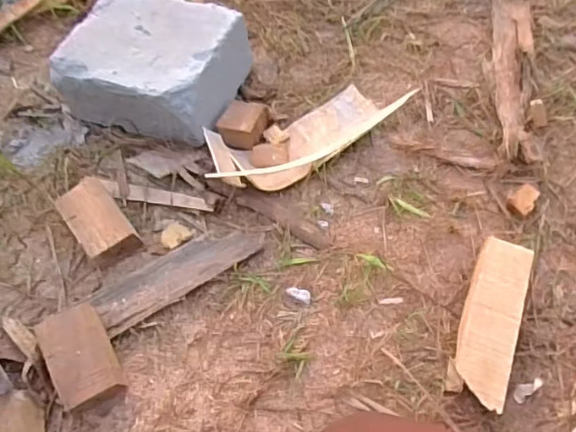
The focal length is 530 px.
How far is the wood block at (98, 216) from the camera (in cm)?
65.1
